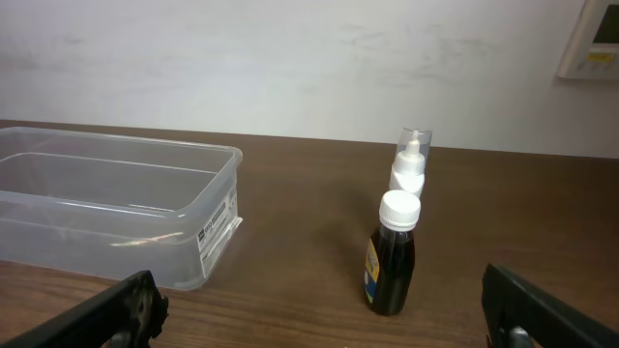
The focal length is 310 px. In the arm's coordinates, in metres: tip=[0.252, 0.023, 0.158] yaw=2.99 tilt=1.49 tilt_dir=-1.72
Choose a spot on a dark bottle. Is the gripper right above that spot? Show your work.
Dark bottle: pixel (393, 253)
Going straight down, the gripper lands: below the picture
Gap right in the picture ≈ 0.071 m
Gap up in the picture ≈ 0.121 m
Picture right, in the arm's axes = (cos(yaw), sin(yaw)) = (cos(2.99), sin(2.99)) = (-0.989, 0.151)
Picture up, in the arm's axes = (-sin(yaw), cos(yaw)) = (-0.151, -0.989)
Move = gap right · picture right + gap up · picture up = 0.071 · (-0.989, 0.151) + 0.121 · (-0.151, -0.989) = (-0.088, -0.109) m
New position = tip + move = (0.252, 0.023) + (-0.088, -0.109) = (0.164, -0.086) m
Distance to move = √((-0.088)² + (-0.109)²) = 0.140 m
Lined up (within 0.02 m)? 0.140 ≥ 0.02, so no
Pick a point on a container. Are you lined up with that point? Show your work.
Container: pixel (107, 218)
Going straight down, the gripper lands: below the picture
Gap right in the picture ≈ -0.164 m
Gap up in the picture ≈ 0.140 m
Picture right, in the arm's axes = (cos(yaw), sin(yaw)) = (cos(2.99), sin(2.99)) = (-0.989, 0.151)
Picture up, in the arm's axes = (-sin(yaw), cos(yaw)) = (-0.151, -0.989)
Move = gap right · picture right + gap up · picture up = -0.164 · (-0.989, 0.151) + 0.140 · (-0.151, -0.989) = (0.141, -0.163) m
New position = tip + move = (0.252, 0.023) + (0.141, -0.163) = (0.393, -0.140) m
Distance to move = √(0.141² + (-0.163)²) = 0.216 m
Lined up (within 0.02 m)? 0.216 ≥ 0.02, so no
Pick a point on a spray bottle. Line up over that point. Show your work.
Spray bottle: pixel (410, 159)
Going straight down, the gripper lands: below the picture
Gap right in the picture ≈ 0.100 m
Gap up in the picture ≈ 0.202 m
Picture right, in the arm's axes = (cos(yaw), sin(yaw)) = (cos(2.99), sin(2.99)) = (-0.989, 0.151)
Picture up, in the arm's axes = (-sin(yaw), cos(yaw)) = (-0.151, -0.989)
Move = gap right · picture right + gap up · picture up = 0.100 · (-0.989, 0.151) + 0.202 · (-0.151, -0.989) = (-0.129, -0.185) m
New position = tip + move = (0.252, 0.023) + (-0.129, -0.185) = (0.123, -0.162) m
Distance to move = √((-0.129)² + (-0.185)²) = 0.226 m
Lined up to begin with (within 0.02 m)? 0.226 ≥ 0.02, so no
